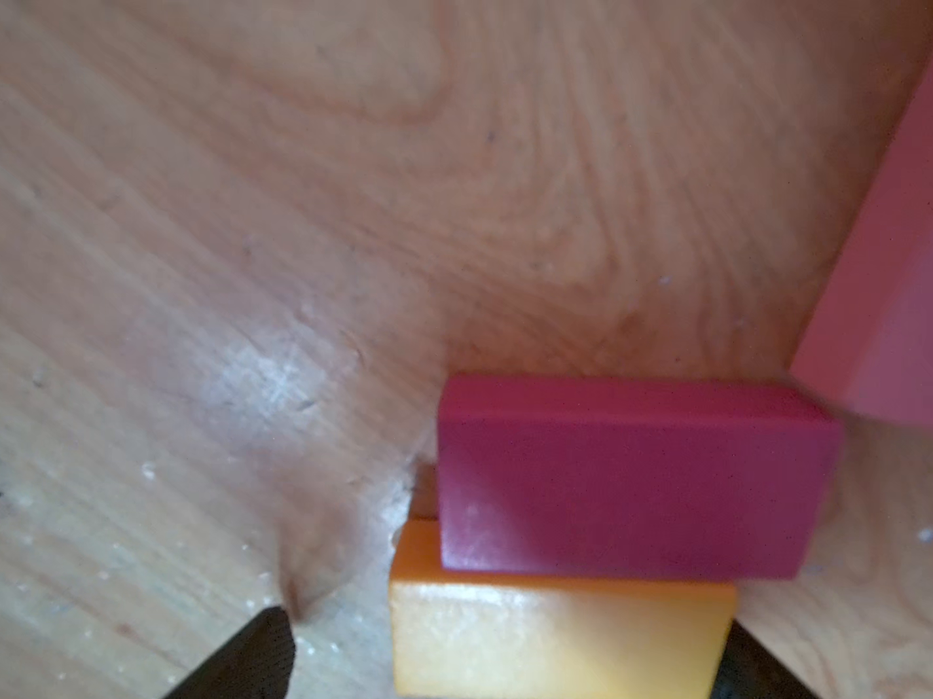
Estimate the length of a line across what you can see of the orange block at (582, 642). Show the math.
Actual size ~ 6.1 cm
Edges: (390, 602), (716, 671)
Apparent size = sqrt((716 - 390)**2 + (671 - 602)**2) = 333 px
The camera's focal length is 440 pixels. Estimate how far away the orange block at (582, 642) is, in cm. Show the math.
Distance = focal length * actual size / apparent size = 440 * 6.1 / 333 = 8.1 cm
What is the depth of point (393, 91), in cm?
6.3
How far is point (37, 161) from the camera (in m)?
0.07
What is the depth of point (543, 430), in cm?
6.5
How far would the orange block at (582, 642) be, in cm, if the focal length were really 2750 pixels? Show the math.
Distance = focal length * actual size / apparent size = 2750 * 6.1 / 333 = 50.4 cm
